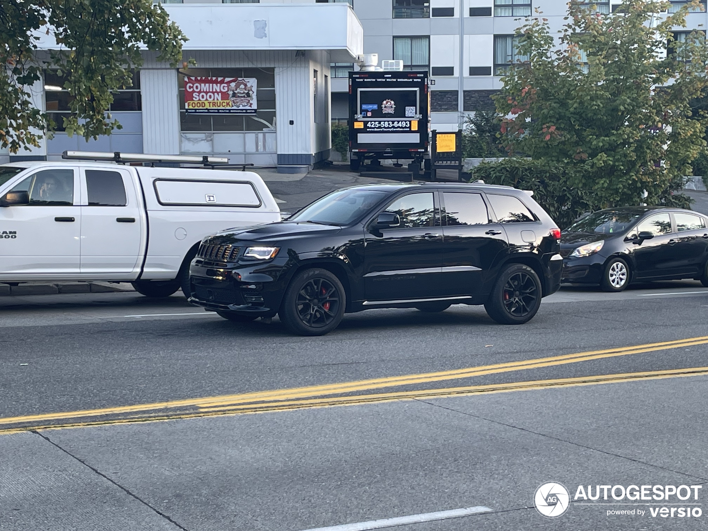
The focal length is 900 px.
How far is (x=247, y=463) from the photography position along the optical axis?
18.2 ft

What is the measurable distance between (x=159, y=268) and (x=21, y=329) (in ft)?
8.79

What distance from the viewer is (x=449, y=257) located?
11047mm

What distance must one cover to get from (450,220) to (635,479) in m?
6.18

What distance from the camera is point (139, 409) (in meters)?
6.84

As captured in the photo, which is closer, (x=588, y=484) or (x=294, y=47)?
(x=588, y=484)

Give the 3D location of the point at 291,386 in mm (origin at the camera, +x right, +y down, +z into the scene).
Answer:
(-535, 1034, 7711)

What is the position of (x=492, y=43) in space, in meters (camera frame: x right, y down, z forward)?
(7.86, -12.59, 51.22)

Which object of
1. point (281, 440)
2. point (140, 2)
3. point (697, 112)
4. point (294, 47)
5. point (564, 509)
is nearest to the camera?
point (564, 509)

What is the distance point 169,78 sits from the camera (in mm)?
30000

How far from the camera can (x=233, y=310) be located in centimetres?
1009

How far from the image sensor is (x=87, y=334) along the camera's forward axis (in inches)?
403

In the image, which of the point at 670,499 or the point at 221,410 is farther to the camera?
the point at 221,410

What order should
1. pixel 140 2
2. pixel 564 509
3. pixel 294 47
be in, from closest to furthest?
pixel 564 509 < pixel 140 2 < pixel 294 47

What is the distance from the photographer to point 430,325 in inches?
451

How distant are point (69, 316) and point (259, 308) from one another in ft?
10.6

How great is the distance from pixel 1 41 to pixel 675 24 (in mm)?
14362

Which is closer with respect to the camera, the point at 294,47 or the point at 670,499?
the point at 670,499

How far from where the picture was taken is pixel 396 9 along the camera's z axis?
51.7 m

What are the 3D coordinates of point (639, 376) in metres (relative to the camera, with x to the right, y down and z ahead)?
(2.66, 1.03, 8.39)

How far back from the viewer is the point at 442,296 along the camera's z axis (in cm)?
1105

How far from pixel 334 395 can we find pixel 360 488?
234cm

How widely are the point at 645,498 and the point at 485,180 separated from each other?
1841 centimetres
